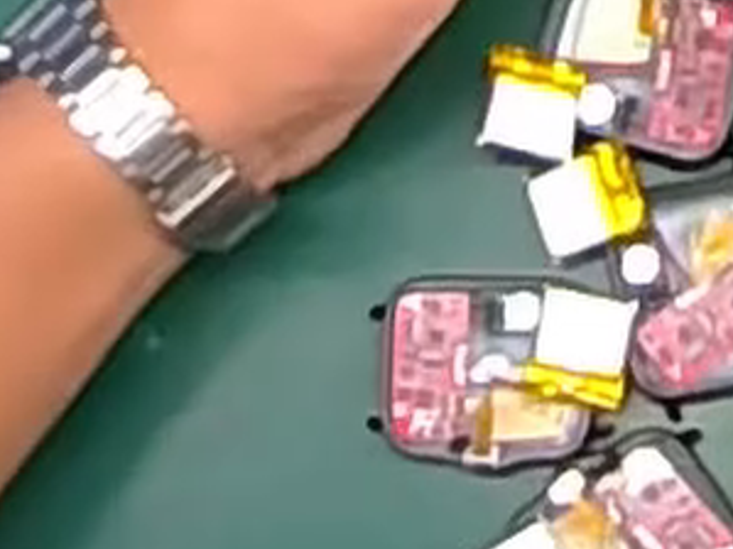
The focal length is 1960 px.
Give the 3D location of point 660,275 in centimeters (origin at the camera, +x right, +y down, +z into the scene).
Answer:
(5.9, 0.0, 39.2)

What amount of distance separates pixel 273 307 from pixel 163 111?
6.8 cm

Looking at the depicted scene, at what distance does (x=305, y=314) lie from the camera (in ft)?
1.346

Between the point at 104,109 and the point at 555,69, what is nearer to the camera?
the point at 104,109

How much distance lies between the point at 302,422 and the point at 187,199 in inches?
2.69

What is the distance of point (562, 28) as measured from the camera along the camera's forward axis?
1.318ft

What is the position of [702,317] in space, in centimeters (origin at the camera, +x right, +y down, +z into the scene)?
(6.7, 0.8, 38.6)

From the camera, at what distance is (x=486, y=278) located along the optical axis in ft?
1.305

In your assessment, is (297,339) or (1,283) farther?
(297,339)

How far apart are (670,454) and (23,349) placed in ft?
0.412

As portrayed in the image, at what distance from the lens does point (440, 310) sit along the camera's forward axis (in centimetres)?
39.9

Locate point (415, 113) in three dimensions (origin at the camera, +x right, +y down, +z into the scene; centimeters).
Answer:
(1.0, -3.3, 40.3)

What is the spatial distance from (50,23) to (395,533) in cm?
12.5

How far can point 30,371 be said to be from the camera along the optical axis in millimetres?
373

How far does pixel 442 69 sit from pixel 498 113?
1.9 centimetres

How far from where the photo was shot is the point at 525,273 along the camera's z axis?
0.393m

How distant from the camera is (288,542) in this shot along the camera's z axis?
0.412 m

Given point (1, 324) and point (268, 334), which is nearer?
point (1, 324)

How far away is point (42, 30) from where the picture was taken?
1.207 feet

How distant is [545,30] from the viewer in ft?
1.307

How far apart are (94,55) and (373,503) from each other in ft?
0.365
